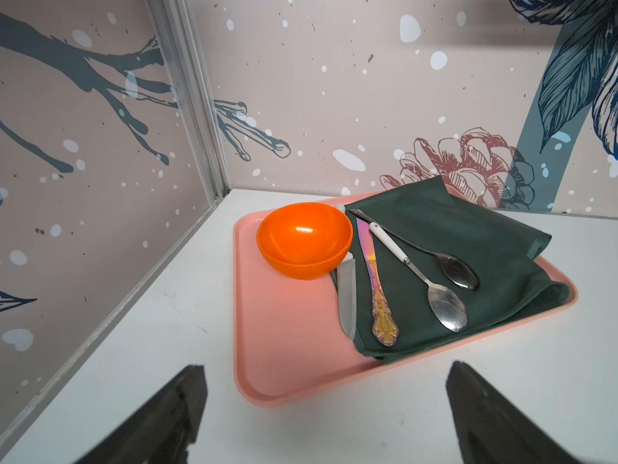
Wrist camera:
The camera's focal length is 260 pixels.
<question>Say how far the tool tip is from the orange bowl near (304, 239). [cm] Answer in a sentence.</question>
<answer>Distance is 24.0 cm.</answer>
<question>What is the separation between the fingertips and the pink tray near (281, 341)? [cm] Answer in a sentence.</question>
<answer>The gap is 18.1 cm.</answer>
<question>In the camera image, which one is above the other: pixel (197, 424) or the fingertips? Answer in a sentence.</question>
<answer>The fingertips appear above pixel (197, 424) in the camera image.</answer>
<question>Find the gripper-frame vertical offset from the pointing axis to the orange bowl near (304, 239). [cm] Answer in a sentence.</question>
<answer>You'd move 7.4 cm down.</answer>
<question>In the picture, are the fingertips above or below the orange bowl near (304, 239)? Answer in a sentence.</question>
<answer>The fingertips appear below the orange bowl near (304, 239) in the picture.</answer>
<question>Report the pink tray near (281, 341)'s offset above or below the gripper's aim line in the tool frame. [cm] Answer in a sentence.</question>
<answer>It's 12.6 cm down in the gripper's frame.</answer>
